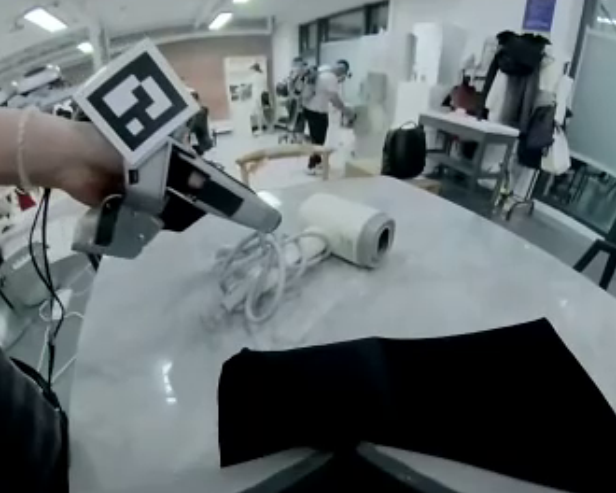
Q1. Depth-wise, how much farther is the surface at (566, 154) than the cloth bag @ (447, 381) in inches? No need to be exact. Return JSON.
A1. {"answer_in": 58}

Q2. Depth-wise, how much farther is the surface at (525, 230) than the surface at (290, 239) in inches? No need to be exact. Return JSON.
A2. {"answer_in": 66}

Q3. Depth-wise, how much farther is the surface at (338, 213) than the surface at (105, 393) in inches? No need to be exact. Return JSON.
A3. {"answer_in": 5}

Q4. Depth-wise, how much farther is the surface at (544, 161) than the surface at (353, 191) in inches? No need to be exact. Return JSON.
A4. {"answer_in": 48}

